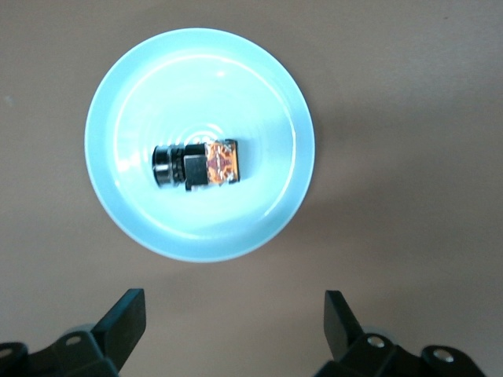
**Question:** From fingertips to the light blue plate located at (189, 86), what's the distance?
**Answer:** 177 mm

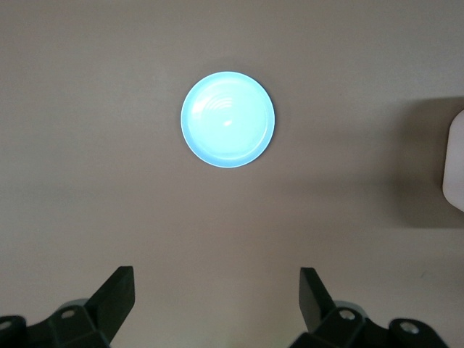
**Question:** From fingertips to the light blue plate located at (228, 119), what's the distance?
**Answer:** 439 mm

